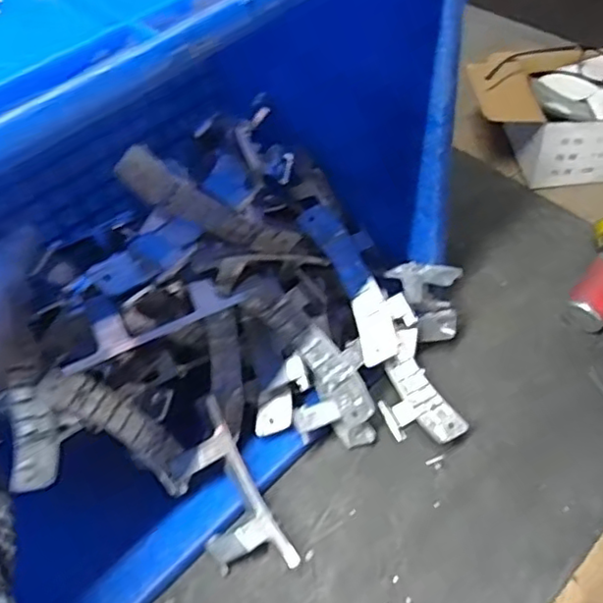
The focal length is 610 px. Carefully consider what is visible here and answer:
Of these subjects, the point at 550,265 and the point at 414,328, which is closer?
the point at 414,328

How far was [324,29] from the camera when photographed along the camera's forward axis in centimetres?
51.8

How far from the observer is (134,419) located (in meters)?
0.522

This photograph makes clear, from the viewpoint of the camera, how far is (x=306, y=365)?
0.520 meters

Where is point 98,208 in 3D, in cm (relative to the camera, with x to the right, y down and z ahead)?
(-20.0, -9.4, 61.6)

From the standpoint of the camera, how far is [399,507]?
527 millimetres

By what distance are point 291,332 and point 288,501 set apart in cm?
14.8

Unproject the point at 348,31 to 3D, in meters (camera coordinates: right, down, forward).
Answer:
(0.040, -0.228, 0.502)

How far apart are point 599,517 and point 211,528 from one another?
1.031 feet

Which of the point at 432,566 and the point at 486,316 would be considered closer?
the point at 432,566

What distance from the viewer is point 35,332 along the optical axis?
1.532ft

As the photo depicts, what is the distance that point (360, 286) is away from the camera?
1.776 feet

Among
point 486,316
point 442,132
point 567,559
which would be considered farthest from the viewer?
point 486,316

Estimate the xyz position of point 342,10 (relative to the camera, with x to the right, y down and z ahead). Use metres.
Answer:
(0.035, -0.245, 0.499)

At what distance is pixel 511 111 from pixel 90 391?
21.02 inches

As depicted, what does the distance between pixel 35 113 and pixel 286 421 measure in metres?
0.369

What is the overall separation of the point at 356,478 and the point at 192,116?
0.377m

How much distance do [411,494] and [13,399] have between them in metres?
0.329

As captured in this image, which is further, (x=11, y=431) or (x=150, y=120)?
(x=150, y=120)

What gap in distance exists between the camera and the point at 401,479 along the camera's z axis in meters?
0.539

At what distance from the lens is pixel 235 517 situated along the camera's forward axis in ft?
1.693

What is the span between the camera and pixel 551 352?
0.603 m

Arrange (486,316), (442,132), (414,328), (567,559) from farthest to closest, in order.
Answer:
(486,316)
(414,328)
(567,559)
(442,132)
